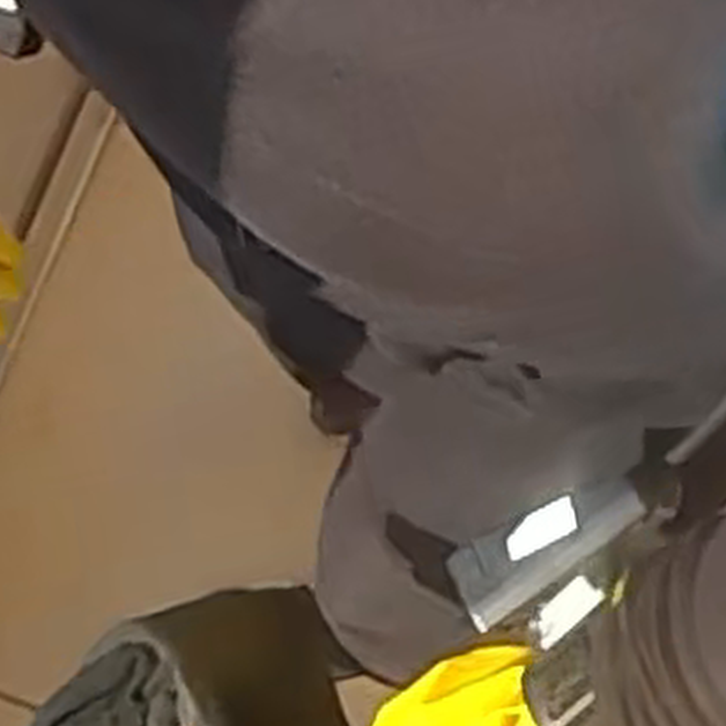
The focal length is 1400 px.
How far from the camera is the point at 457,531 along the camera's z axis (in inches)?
23.08

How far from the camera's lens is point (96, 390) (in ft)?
4.339

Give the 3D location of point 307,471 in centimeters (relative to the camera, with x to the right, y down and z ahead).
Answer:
(-5.2, 10.1, 131.3)

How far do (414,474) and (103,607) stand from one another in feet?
2.486

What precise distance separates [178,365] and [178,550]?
0.176 metres

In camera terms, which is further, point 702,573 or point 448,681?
point 448,681

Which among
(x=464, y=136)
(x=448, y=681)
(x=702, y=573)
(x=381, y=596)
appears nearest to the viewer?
(x=464, y=136)

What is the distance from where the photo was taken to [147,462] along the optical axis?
1307 millimetres

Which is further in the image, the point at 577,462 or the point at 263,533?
the point at 263,533

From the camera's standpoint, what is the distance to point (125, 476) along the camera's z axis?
51.24 inches

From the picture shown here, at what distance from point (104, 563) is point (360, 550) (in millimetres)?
459

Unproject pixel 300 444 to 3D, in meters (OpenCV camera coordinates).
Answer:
(-0.059, 0.076, 1.319)

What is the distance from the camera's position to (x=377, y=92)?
21.4 centimetres

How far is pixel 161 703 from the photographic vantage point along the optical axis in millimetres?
536

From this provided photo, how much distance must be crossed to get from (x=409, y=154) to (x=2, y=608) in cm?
110.2

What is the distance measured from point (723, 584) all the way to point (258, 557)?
935 millimetres

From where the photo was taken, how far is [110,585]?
4.148ft

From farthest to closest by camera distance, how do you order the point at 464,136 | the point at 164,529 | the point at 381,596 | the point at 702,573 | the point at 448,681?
the point at 164,529, the point at 381,596, the point at 448,681, the point at 702,573, the point at 464,136

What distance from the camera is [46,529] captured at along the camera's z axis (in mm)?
1274

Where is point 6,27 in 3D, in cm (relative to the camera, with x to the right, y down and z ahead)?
(-13.7, -12.8, 53.0)

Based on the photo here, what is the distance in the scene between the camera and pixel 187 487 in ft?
4.275

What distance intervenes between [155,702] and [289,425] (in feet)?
2.595

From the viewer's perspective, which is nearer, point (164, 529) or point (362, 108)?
point (362, 108)
